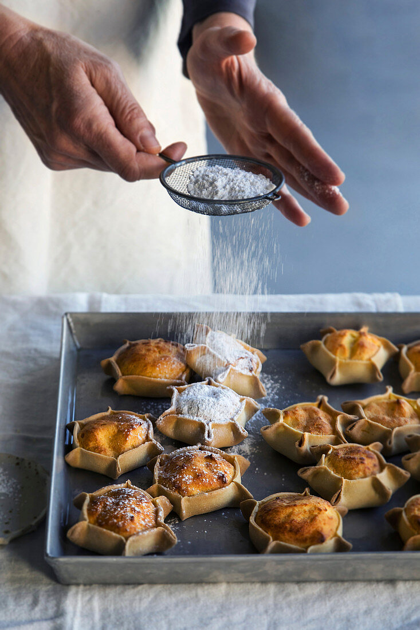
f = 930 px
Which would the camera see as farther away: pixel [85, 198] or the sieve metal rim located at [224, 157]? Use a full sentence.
Comparing how far pixel [85, 198] and the sieve metal rim located at [224, 157] are from the camera, the farther is pixel [85, 198].

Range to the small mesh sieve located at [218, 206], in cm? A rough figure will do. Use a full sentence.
In camera coordinates, the small mesh sieve located at [218, 206] has a depth of 54 cm.

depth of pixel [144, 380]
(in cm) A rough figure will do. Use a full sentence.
From the viewpoint of this photo, pixel [144, 380] is 55 cm away.

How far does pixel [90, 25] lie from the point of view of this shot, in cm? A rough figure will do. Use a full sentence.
Measured from the camera, pixel [90, 25] is 66 cm away.

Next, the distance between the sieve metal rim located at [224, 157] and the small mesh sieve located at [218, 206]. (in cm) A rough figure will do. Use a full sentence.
The direct distance between the sieve metal rim located at [224, 157] and the small mesh sieve located at [218, 206] works out to 7 cm.

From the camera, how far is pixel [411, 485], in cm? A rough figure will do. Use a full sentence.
Pixel [411, 485] appears at a camera distance of 50 cm.

